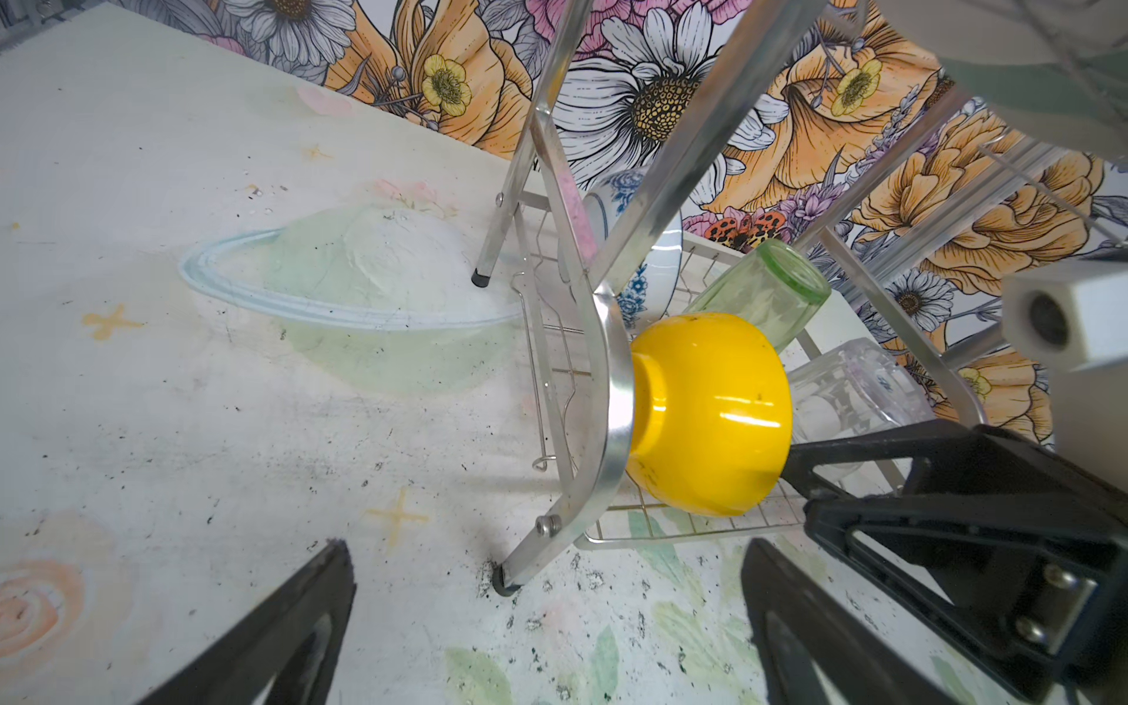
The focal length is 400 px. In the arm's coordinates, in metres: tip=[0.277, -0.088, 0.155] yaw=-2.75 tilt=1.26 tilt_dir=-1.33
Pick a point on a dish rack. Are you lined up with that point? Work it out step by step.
Dish rack: pixel (614, 391)
Going straight down, the gripper lands at: (421, 657)
Gap right in the image ≈ 0.024 m
Gap up in the image ≈ 0.053 m
Image right, in the arm's axes = (cos(yaw), sin(yaw)) = (cos(-2.75), sin(-2.75)) = (-0.924, -0.382)
Image up, in the arm's axes = (-sin(yaw), cos(yaw)) = (0.382, -0.924)
Move = gap right · image right + gap up · image up = 0.024 · (-0.924, -0.382) + 0.053 · (0.382, -0.924) = (-0.002, -0.058) m
New position = tip + move = (0.277, -0.088) + (-0.002, -0.058) = (0.275, -0.146) m
Distance to move = √((-0.002)² + (-0.058)²) = 0.058 m
Lined up (within 0.02 m)? 0.058 ≥ 0.02, so no
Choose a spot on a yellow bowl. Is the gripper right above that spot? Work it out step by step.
Yellow bowl: pixel (708, 415)
Going straight down, the gripper lands at: (421, 657)
Gap right in the image ≈ 0.091 m
Gap up in the image ≈ 0.075 m
Image right, in the arm's axes = (cos(yaw), sin(yaw)) = (cos(-2.75), sin(-2.75)) = (-0.924, -0.382)
Image up, in the arm's axes = (-sin(yaw), cos(yaw)) = (0.382, -0.924)
Move = gap right · image right + gap up · image up = 0.091 · (-0.924, -0.382) + 0.075 · (0.382, -0.924) = (-0.055, -0.104) m
New position = tip + move = (0.277, -0.088) + (-0.055, -0.104) = (0.222, -0.192) m
Distance to move = √((-0.055)² + (-0.104)²) = 0.118 m
Lined up (within 0.02 m)? 0.118 ≥ 0.02, so no
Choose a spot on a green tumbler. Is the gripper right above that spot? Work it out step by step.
Green tumbler: pixel (762, 287)
Going straight down, the gripper lands at: (421, 657)
Gap right in the image ≈ 0.180 m
Gap up in the image ≈ 0.196 m
Image right, in the arm's axes = (cos(yaw), sin(yaw)) = (cos(-2.75), sin(-2.75)) = (-0.924, -0.382)
Image up, in the arm's axes = (-sin(yaw), cos(yaw)) = (0.382, -0.924)
Move = gap right · image right + gap up · image up = 0.180 · (-0.924, -0.382) + 0.196 · (0.382, -0.924) = (-0.091, -0.250) m
New position = tip + move = (0.277, -0.088) + (-0.091, -0.250) = (0.186, -0.338) m
Distance to move = √((-0.091)² + (-0.250)²) = 0.266 m
Lined up (within 0.02 m)? 0.266 ≥ 0.02, so no
